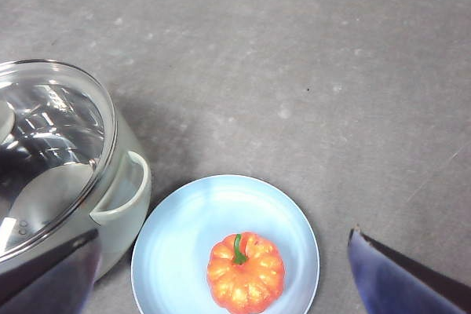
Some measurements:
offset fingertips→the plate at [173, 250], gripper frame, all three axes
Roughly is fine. Left 6 cm, down 16 cm and forward 23 cm.
